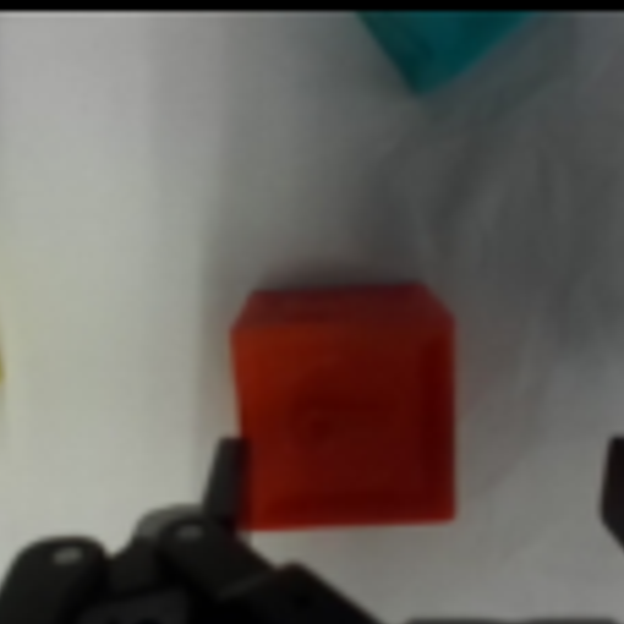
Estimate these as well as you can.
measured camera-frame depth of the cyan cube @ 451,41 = 148 mm
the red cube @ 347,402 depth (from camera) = 166 mm
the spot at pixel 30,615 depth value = 86 mm
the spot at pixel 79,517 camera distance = 231 mm
